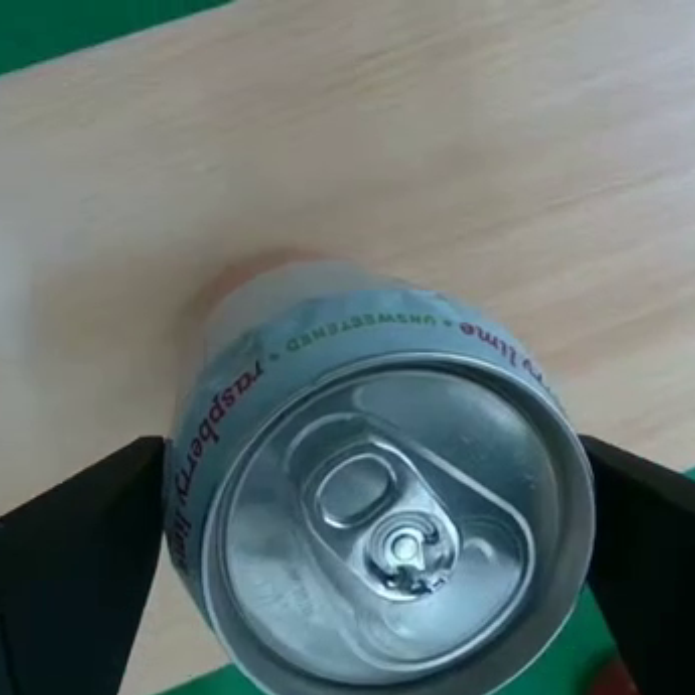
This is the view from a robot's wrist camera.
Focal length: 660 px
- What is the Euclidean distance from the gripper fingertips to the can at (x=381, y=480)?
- 0.8 in
